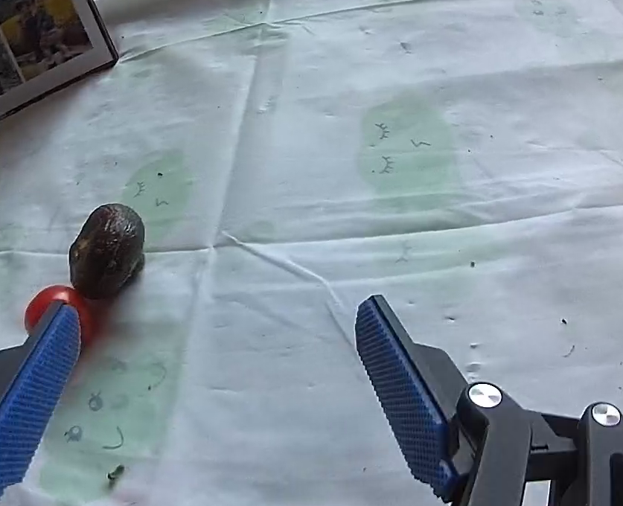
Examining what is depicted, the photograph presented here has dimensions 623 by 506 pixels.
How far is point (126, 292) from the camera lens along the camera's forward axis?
0.181 meters

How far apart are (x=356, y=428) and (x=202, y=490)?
0.167 ft

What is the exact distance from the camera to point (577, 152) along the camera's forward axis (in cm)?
17.6

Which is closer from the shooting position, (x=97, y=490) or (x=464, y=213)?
(x=97, y=490)

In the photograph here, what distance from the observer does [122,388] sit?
6.11 inches

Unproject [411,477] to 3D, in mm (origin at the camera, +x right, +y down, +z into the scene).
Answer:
(32, 66, 122)

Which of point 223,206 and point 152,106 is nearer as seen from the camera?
point 223,206

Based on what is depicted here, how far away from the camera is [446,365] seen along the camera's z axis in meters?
0.095

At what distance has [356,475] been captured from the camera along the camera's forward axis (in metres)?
0.125

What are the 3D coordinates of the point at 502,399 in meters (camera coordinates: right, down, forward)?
(0.038, 0.029, 0.082)

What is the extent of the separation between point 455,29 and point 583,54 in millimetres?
82

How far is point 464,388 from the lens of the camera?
0.290ft

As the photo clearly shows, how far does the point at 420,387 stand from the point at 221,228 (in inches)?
4.99

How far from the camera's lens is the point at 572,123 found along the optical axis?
185mm

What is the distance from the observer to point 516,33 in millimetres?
232

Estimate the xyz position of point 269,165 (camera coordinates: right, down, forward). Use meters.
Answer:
(-0.020, -0.041, 0.210)

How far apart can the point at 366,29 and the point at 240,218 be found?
0.158m

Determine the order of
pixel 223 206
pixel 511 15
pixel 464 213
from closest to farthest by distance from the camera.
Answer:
pixel 464 213 < pixel 223 206 < pixel 511 15

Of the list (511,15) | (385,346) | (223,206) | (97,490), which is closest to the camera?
(385,346)

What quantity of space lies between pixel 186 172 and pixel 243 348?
0.340 feet

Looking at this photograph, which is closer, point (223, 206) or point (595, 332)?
point (595, 332)

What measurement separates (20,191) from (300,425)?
0.738 ft

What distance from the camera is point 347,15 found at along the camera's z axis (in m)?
0.279
